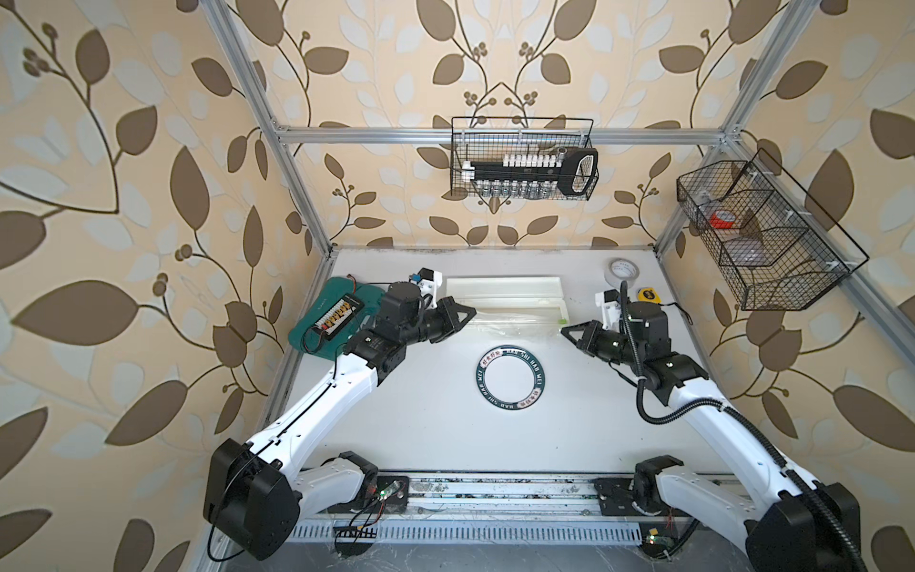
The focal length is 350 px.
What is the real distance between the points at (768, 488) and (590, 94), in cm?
84.5
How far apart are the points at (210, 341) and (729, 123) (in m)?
1.333
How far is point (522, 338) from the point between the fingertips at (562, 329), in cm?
9.3
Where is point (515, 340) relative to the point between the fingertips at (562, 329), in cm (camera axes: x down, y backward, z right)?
2.6, -1.5, -10.4
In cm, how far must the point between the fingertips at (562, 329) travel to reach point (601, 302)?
11.0
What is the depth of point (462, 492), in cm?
76.7
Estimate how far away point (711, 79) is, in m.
0.839
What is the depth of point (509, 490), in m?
0.764
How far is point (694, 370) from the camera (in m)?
0.568
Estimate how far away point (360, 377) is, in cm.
52.0
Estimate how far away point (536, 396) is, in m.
0.884
